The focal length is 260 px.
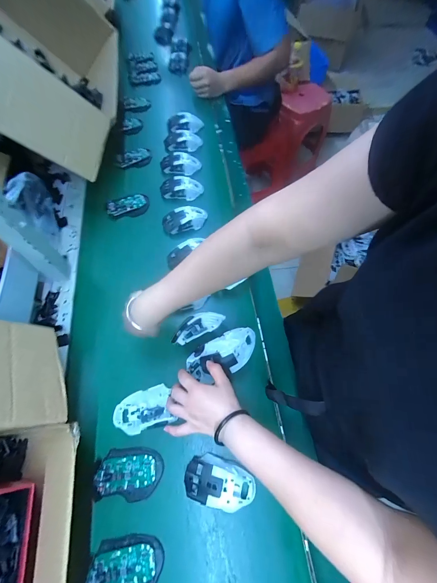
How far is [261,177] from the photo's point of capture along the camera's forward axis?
69.63 inches

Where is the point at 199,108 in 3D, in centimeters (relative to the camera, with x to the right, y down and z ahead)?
(-6.4, -63.0, 87.9)

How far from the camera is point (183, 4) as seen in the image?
1.141 metres

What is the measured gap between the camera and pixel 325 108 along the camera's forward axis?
1435 mm

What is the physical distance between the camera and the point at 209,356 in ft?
1.511

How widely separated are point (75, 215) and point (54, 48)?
2.514 ft

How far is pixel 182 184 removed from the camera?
68.6 cm

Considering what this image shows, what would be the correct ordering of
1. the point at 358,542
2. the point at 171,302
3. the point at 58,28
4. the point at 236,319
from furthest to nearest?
the point at 58,28 > the point at 236,319 > the point at 171,302 > the point at 358,542

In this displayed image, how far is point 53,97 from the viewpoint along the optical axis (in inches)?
21.14

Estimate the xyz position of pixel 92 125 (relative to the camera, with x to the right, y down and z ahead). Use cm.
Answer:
(-29.9, -39.2, 60.6)

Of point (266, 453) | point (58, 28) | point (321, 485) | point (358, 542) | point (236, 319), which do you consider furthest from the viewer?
point (58, 28)

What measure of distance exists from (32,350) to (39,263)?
20.3 centimetres

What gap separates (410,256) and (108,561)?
568 millimetres

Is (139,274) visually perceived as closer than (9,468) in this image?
No

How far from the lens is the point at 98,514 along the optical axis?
1.345 feet

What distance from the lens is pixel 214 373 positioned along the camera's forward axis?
0.428 m

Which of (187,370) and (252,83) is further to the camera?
(252,83)

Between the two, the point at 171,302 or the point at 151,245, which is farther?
the point at 151,245

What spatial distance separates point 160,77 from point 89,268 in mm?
821

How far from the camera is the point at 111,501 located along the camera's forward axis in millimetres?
417

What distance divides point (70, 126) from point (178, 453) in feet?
2.337

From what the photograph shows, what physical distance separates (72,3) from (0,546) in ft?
4.337

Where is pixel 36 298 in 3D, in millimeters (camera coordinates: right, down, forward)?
(-397, 16, 557)
